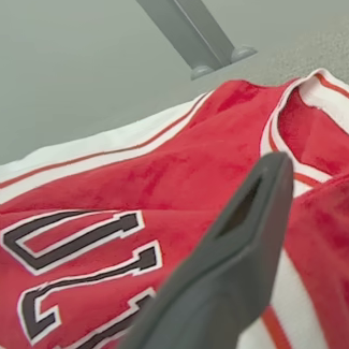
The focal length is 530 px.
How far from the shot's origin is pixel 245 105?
315 millimetres

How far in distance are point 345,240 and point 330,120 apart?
10.9 centimetres

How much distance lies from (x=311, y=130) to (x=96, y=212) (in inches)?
4.29

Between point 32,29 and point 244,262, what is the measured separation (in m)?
0.789

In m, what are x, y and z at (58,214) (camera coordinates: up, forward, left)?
(-0.018, 0.290, 0.051)

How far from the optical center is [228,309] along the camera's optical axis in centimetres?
8.4

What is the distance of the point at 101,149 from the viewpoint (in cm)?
33.4

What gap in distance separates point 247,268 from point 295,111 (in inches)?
8.18

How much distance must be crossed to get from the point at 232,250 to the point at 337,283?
72 millimetres

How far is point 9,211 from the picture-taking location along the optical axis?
1.002 ft

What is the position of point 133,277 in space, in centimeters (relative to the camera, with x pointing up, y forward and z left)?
(-4.1, 23.9, 1.4)

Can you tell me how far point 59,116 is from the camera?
2.995 ft

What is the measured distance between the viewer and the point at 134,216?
263mm

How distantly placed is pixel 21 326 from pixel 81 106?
2.170ft

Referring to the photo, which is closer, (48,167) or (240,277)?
(240,277)

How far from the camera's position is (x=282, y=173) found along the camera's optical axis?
0.102 metres

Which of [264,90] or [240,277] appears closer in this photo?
[240,277]

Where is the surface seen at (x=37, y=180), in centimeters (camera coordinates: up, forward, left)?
(-0.2, 32.0, 6.7)

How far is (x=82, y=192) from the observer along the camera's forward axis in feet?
1.001

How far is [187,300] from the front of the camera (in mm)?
81
